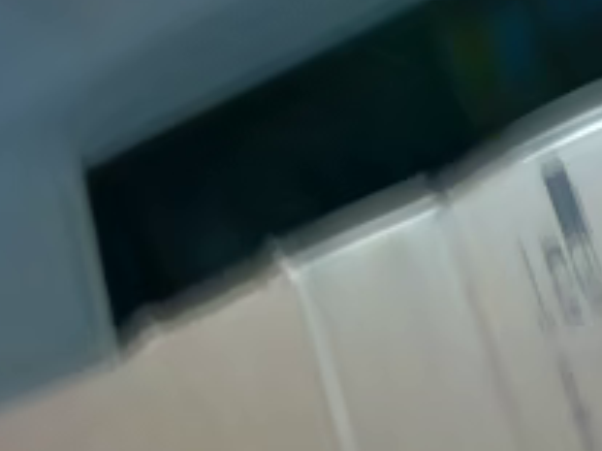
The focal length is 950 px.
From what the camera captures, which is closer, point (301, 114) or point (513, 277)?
point (513, 277)

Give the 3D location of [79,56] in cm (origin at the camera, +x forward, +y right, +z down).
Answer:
(207.6, -41.4, -32.5)

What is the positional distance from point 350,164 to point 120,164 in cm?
65.4

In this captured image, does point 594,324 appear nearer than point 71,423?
Yes

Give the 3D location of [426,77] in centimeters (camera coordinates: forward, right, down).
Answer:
(216.3, 28.6, -33.2)

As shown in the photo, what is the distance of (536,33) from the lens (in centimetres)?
203.0

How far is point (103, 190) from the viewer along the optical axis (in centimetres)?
260.2

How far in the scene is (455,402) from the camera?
62.7cm

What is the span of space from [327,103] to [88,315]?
73.7cm

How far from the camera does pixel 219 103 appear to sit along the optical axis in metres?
2.37

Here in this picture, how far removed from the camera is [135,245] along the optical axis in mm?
2523

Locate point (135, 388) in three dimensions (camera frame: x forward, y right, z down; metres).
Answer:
(0.779, -0.124, 0.129)

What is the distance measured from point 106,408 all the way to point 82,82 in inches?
57.60

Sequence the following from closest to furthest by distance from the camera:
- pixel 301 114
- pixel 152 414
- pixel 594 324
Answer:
pixel 594 324 < pixel 152 414 < pixel 301 114

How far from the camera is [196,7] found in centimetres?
197.6

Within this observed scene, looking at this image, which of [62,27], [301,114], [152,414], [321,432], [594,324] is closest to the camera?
[594,324]

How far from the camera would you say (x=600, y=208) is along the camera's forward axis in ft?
1.93

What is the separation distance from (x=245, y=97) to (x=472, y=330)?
72.54 inches

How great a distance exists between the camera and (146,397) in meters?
0.77

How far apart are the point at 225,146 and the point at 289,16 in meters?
0.47

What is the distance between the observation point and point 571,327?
58.8 centimetres

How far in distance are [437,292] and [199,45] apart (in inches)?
60.62

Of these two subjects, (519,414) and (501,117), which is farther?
(501,117)
